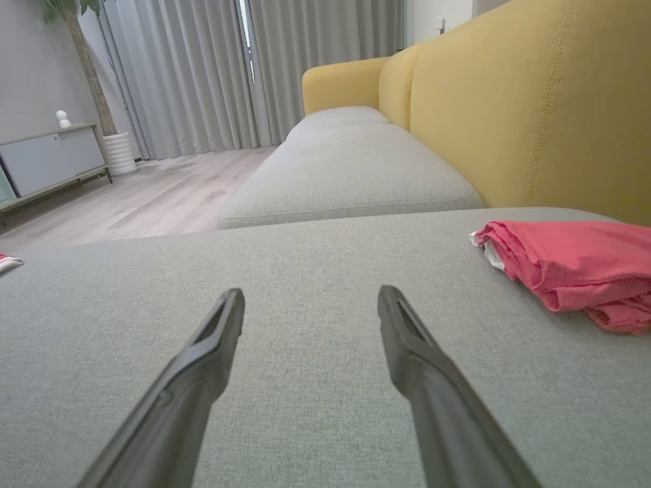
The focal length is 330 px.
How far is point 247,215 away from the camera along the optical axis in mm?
672

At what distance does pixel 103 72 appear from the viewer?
333.5 cm

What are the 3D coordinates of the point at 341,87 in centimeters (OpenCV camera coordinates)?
(11.8, -120.4, 267.3)

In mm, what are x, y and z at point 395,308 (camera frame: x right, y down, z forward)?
(20, 19, 97)

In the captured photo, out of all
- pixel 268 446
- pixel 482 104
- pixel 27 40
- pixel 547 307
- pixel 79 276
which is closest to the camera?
pixel 268 446

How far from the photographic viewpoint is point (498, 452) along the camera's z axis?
2.21 inches

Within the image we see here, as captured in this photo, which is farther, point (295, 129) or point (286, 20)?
point (286, 20)

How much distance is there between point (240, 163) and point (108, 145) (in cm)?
119.6

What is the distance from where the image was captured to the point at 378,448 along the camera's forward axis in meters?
0.17

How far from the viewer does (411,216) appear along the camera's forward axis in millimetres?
474

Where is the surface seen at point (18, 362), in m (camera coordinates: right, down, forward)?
(-0.254, 0.098, 0.248)

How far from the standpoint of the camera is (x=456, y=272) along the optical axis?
0.32m

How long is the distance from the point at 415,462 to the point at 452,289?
0.520 ft

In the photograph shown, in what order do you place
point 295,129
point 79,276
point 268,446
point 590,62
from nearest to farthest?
point 268,446, point 79,276, point 590,62, point 295,129

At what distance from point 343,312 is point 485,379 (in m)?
0.11

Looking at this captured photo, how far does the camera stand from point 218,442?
0.597 ft

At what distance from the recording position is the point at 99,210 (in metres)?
2.10

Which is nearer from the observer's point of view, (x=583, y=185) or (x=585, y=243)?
(x=585, y=243)

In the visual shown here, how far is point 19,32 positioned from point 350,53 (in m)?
2.74

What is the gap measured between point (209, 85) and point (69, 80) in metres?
1.25

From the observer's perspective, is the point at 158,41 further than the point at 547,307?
Yes

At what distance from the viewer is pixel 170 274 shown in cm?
35.3

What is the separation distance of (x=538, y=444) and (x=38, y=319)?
0.41 meters
